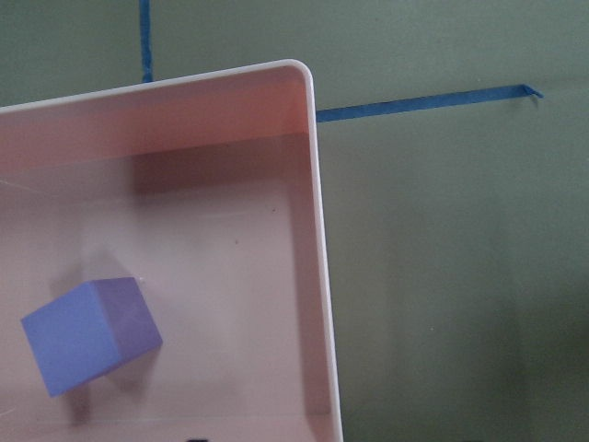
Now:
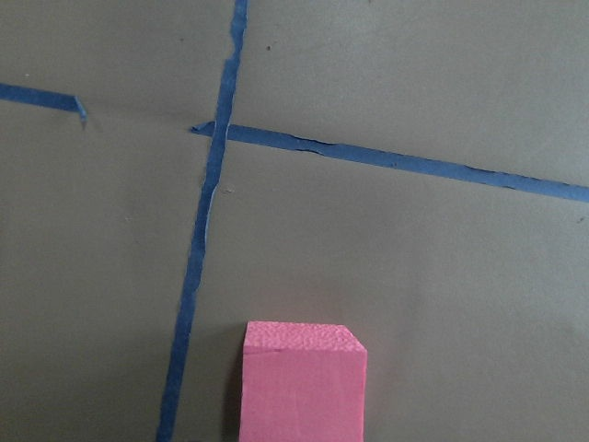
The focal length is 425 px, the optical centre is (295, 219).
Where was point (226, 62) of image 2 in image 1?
out of view
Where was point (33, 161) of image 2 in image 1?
[506, 142]
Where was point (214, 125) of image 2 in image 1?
out of view
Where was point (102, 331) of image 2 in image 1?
out of view
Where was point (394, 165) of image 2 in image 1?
out of view
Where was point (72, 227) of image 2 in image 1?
[555, 185]
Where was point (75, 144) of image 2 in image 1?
[535, 120]
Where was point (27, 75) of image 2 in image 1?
[478, 80]
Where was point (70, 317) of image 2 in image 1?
[578, 256]
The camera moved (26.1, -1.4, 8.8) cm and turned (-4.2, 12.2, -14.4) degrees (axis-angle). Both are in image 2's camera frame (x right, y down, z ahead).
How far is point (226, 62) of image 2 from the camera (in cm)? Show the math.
Same point in image 1: out of view, so can't triangulate
Depth ~ 26.9 cm
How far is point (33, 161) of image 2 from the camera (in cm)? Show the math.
Same point in image 1: (506, 142)
Lens distortion: small
Without the rotation = (506, 142) rotated by (4.2, -12.2, 14.4) degrees = (420, 158)
Parallax in x = 420 - 33 = 387 px
Pixels from centre = 420 - 295 = 125 px
Depth = (focal length * move right - pixels from centre * move ahead) / parallax = (425 * 26.1 - 125 * 8.8) / 387 = (11092.5 - 1100) / 387 = 9992.5 / 387 = 25.8 cm
